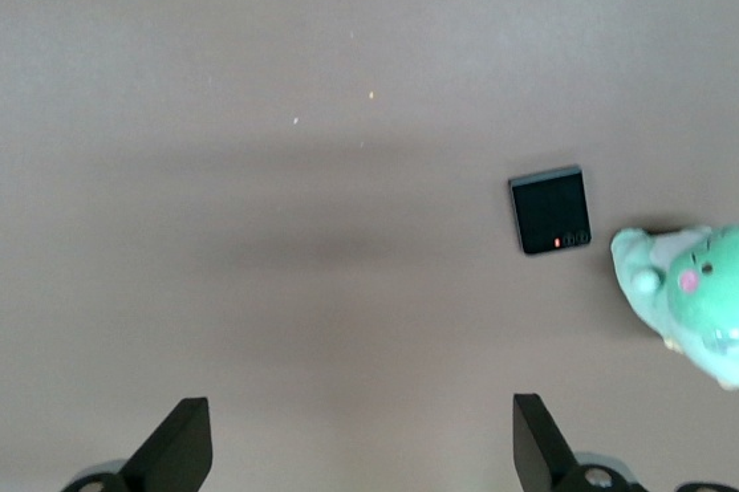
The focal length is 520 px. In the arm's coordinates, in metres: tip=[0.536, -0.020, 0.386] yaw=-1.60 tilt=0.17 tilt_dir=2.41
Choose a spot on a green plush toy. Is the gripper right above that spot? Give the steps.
Green plush toy: at (727, 295)
Going straight down, the gripper lands at: (422, 186)
Gap right in the image ≈ 0.226 m
Gap up in the image ≈ -0.046 m
Image right, in the arm's axes = (cos(yaw), sin(yaw)) = (cos(-1.60), sin(-1.60)) = (-0.029, -1.000)
Image up, in the arm's axes = (-sin(yaw), cos(yaw)) = (1.000, -0.029)
Move = gap right * image right + gap up * image up = 0.226 * (-0.029, -1.000) + (-0.046) * (1.000, -0.029) = (-0.053, -0.225) m
New position = tip + move = (0.536, -0.020) + (-0.053, -0.225) = (0.483, -0.245) m
Distance to move = sqrt((-0.053)^2 + (-0.225)^2) = 0.231 m
Lined up (within 0.02 m)? 0.231 >= 0.02, so no
